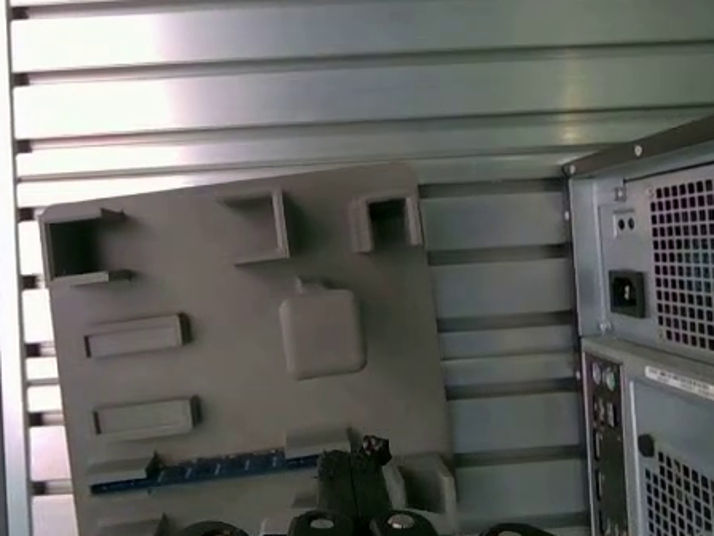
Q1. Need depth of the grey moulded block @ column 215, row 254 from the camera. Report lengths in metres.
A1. 0.357 m

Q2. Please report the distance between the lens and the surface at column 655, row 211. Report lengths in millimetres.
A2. 314 mm

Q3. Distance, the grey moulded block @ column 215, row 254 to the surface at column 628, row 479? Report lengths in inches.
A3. 9.7 in

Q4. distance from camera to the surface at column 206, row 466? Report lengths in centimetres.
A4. 34.5 cm

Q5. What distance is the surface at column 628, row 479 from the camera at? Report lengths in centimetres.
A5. 33.2 cm

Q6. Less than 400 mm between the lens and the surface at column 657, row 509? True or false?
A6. True

